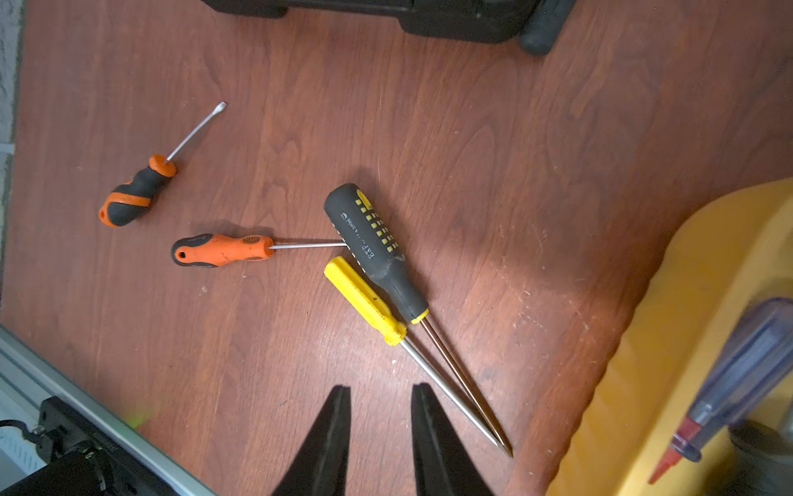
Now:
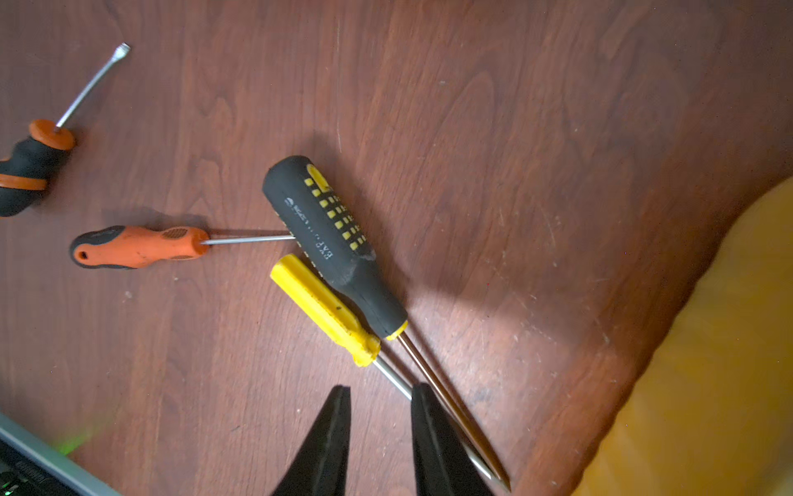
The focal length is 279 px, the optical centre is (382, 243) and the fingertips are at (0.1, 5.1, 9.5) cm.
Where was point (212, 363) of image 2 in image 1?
[268, 346]
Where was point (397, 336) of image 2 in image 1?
[420, 320]
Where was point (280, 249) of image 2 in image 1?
[329, 253]
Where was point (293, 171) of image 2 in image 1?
[347, 194]
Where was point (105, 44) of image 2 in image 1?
[207, 102]
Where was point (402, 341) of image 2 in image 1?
[424, 326]
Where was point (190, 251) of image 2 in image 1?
[262, 253]
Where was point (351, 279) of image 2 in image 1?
[387, 273]
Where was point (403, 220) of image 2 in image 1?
[426, 232]
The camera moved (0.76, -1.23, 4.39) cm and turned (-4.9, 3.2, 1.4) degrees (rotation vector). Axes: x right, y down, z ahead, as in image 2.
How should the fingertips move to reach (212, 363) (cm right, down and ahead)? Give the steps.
Same point in image 1: (268, 346)
Lens distortion: small
With the camera's turn undone = (268, 346) rotated by (4.9, -3.2, -1.4) degrees = (255, 325)
Shift in x = 255 - 212 = 43 px
Pixels from centre = 255 - 382 = -127 px
Depth = (focal length * move right - pixels from centre * move ahead) / shift = (279 * 0.76 - (-127) * 4.39) / 43 = (212.04 - (-557.53)) / 43 = 769.57 / 43 = 17.9 cm
Right of the camera ~ -10.9 cm
Down from the camera ~ 7.2 cm
From the fingertips = (right, down, depth) - fingertips = (-10.9, 7.2, 17.9) - (0.1, 5.1, 9.5) = (-11.0, 2.1, 8.4) cm
Between the fingers? no
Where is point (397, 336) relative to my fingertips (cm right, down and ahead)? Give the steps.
Same point in image 1: (420, 320)
Lens distortion: small
With the camera's turn undone = (420, 320) rotated by (4.9, -3.2, -1.4) degrees = (405, 294)
Shift in y = 294 - 336 = -42 px
Pixels from centre = 294 - 243 = 51 px
Depth = (focal length * move down - pixels from centre * move ahead) / shift = (279 * (-1.23) - 51 * 4.39) / (-42) = (-343.17 - 223.89) / (-42) = -567.06 / (-42) = 13.5 cm
Right of the camera ~ 0.7 cm
Down from the camera ~ 4.2 cm
From the fingertips = (right, down, depth) - fingertips = (0.7, 4.2, 13.5) - (0.1, 5.1, 9.5) = (0.6, -0.9, 4.0) cm
Between the fingers? no
